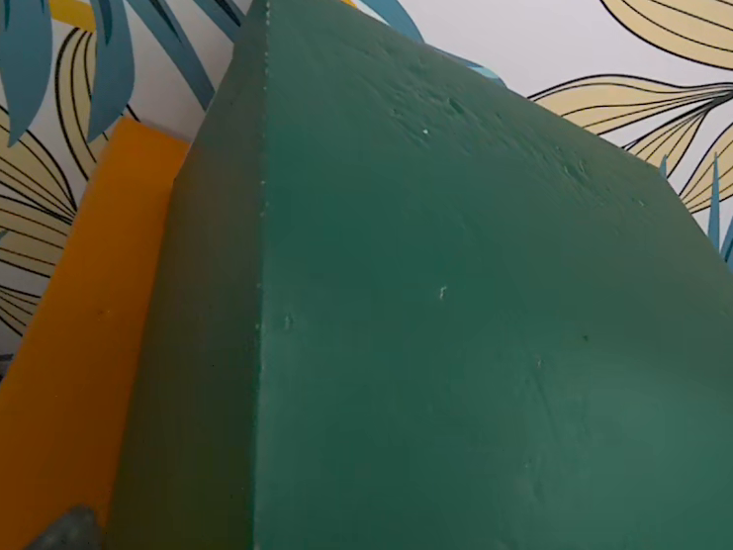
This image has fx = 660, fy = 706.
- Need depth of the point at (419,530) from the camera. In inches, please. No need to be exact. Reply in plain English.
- Relative to the camera, the point at (419,530) sits at a depth of 6 inches.
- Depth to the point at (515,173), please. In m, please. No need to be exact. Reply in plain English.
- The camera is separated from the point at (515,173) by 0.29 meters.
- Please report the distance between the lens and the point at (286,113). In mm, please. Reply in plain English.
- From the viewpoint of this photo, the point at (286,113) is 227 millimeters away.
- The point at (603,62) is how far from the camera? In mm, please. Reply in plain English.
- From the lens, the point at (603,62) is about 474 millimeters away.
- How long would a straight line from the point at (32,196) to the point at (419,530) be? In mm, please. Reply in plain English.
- The distance of the point at (32,196) from the point at (419,530) is about 406 millimeters.
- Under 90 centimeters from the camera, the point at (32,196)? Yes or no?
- yes
